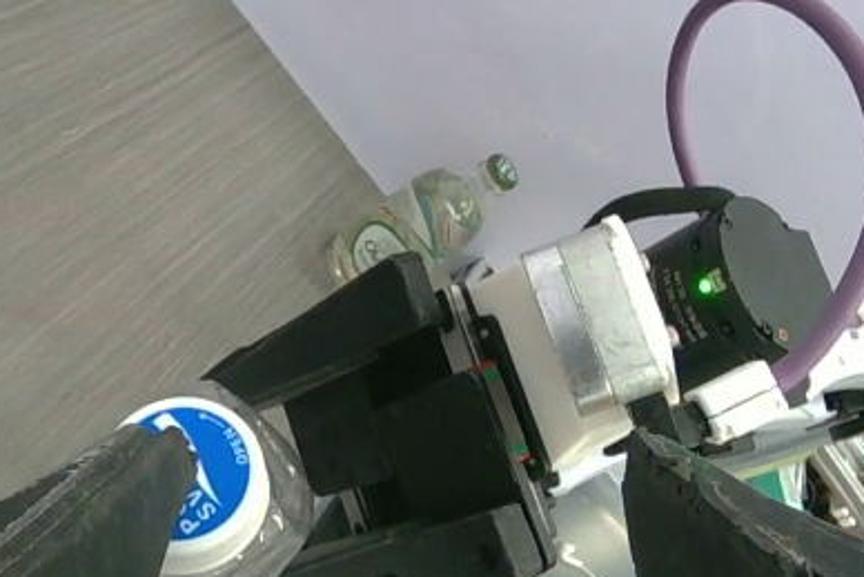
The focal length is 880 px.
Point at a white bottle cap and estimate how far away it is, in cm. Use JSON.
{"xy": [219, 522], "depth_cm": 15.2}
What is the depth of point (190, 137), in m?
0.651
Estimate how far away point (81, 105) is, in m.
0.588
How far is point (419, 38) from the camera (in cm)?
74.6
